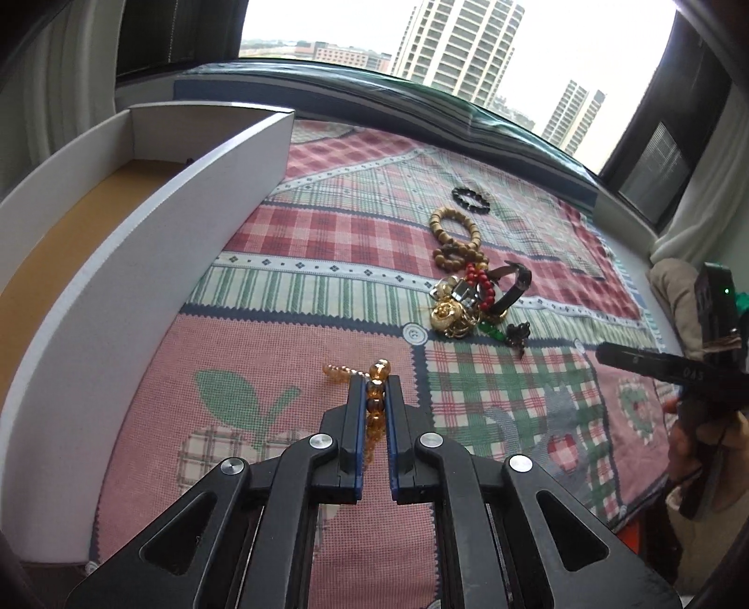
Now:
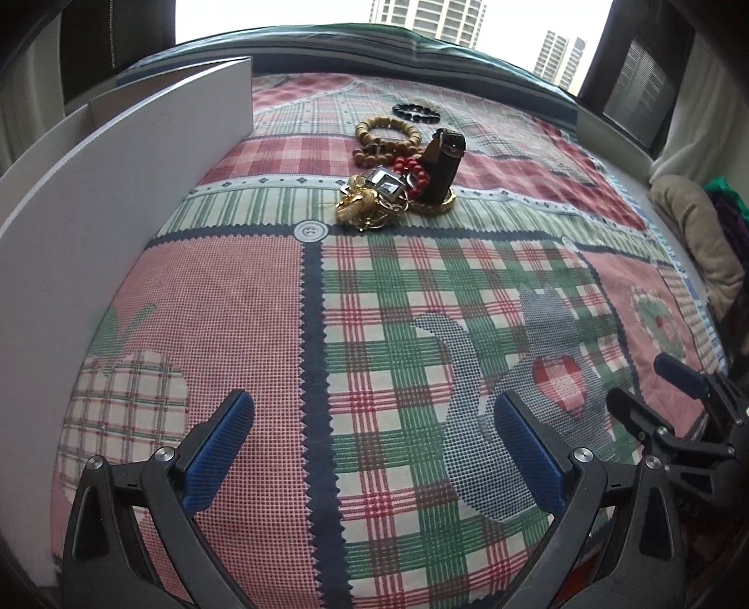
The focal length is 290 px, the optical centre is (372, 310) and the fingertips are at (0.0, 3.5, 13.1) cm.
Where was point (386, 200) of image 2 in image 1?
[467, 313]
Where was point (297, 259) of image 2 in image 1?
[410, 360]
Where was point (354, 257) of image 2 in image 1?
[447, 362]
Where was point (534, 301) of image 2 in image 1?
[553, 397]
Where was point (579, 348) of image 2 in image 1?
[576, 429]
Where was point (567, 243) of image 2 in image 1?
[578, 346]
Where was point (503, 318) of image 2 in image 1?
[534, 410]
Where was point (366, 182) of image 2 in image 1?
[453, 295]
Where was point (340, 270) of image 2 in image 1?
[439, 372]
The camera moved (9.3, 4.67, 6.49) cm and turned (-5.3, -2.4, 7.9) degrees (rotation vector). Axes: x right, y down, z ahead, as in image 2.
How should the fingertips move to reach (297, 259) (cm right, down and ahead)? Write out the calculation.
Match in image 1: (410, 360)
Lens distortion: small
Corrected for the turn = (410, 360) rotated by (5.3, 2.4, -7.9) degrees = (427, 327)
Disparity in x = 427 - 297 = 130 px
Pixels from centre = 427 - 372 = 55 px
Depth = (focal length * move right - pixels from centre * move ahead) / disparity = (290 * 9.3 - 55 * 6.49) / 130 = (2697 - 356.95) / 130 = 2340.05 / 130 = 18.0 cm
Right of the camera = (x - centre x) * depth / focal length = (297 - 372) * 18.0 / 290 = -4.7 cm
Down from the camera = (y - centre y) * depth / focal length = (259 - 310) * 18.0 / 290 = -3.2 cm
Offset = (right, down, depth) - fingertips = (-4.7, -3.2, 18.0) - (0.0, 3.5, 13.1) = (-4.7, -6.7, 4.9) cm
Between the fingers? no
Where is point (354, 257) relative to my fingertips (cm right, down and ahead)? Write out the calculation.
Match in image 1: (447, 362)
Lens distortion: small
Corrected for the turn = (447, 362) rotated by (5.3, 2.4, -7.9) degrees = (464, 324)
Disparity in x = 464 - 354 = 110 px
Pixels from centre = 464 - 372 = 92 px
Depth = (focal length * move right - pixels from centre * move ahead) / disparity = (290 * 9.3 - 92 * 6.49) / 110 = (2697 - 597.08) / 110 = 2099.92 / 110 = 19.1 cm
Right of the camera = (x - centre x) * depth / focal length = (354 - 372) * 19.1 / 290 = -1.2 cm
Down from the camera = (y - centre y) * depth / focal length = (257 - 310) * 19.1 / 290 = -3.5 cm
Offset = (right, down, depth) - fingertips = (-1.2, -3.5, 19.1) - (0.0, 3.5, 13.1) = (-1.2, -7.0, 6.0) cm
Between the fingers? no
